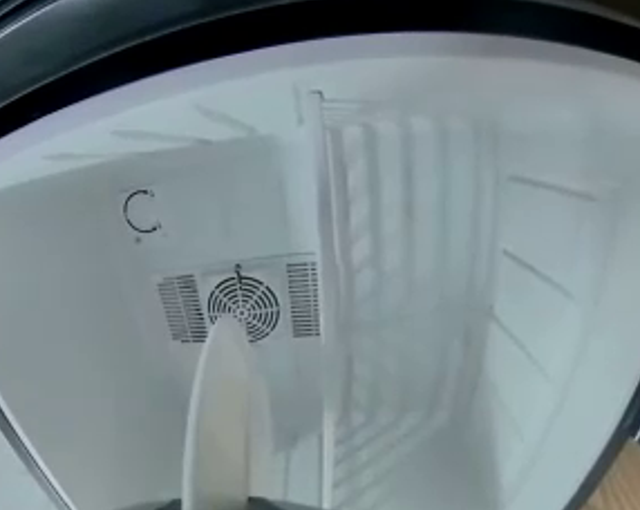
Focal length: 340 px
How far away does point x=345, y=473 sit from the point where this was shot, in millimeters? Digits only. 332
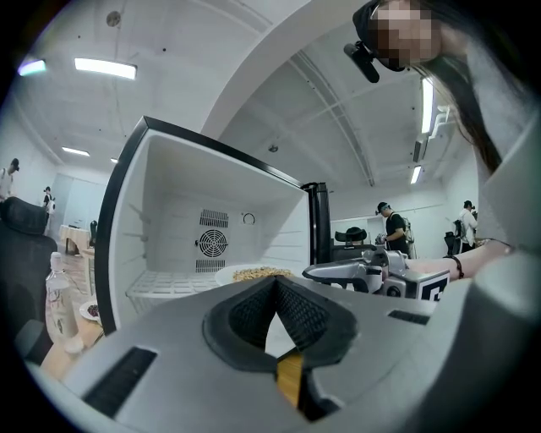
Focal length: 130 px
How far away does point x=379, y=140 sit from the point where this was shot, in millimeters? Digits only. 2328
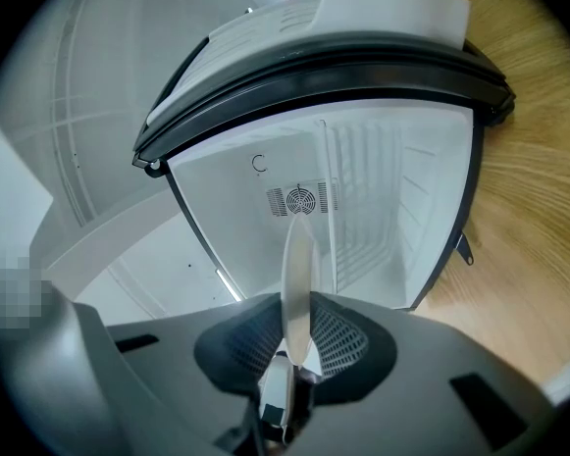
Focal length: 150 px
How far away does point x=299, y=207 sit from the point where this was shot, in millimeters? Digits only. 400
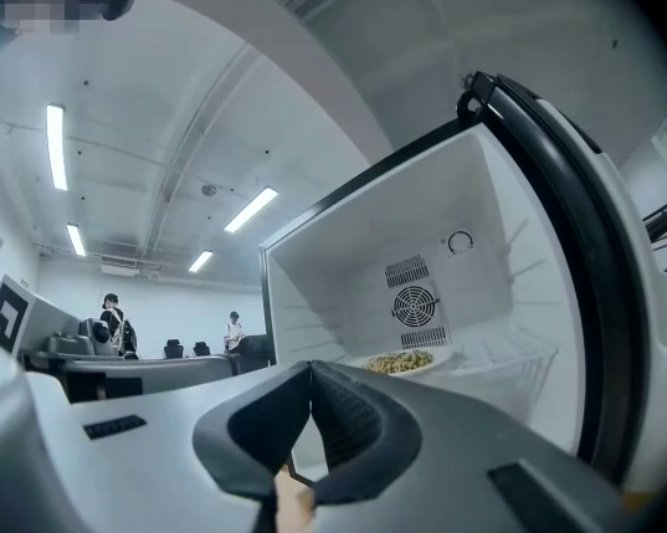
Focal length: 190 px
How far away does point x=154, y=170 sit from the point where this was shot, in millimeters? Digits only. 1803
